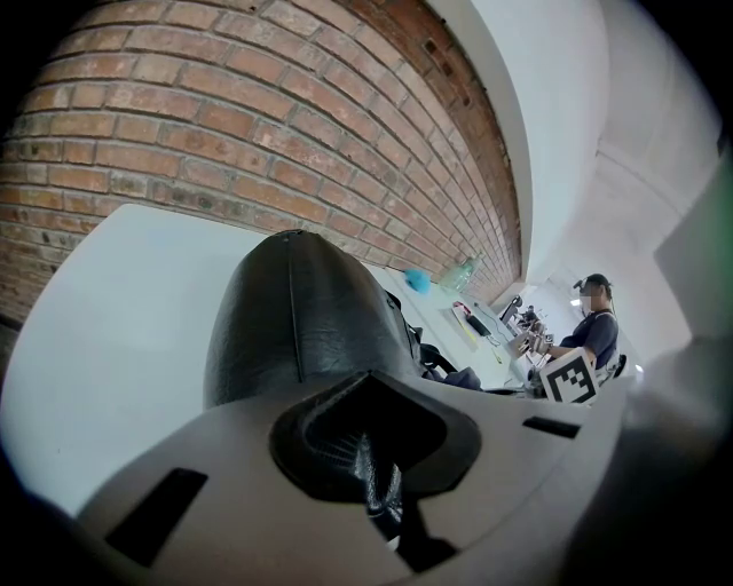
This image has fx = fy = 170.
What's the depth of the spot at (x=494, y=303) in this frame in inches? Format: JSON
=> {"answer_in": 108.4}
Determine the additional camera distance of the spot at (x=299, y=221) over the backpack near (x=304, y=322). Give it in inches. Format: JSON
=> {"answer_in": 11.3}
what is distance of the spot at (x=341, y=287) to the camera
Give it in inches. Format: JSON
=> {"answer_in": 6.2}
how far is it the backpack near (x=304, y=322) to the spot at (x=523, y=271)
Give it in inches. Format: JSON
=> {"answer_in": 113.3}
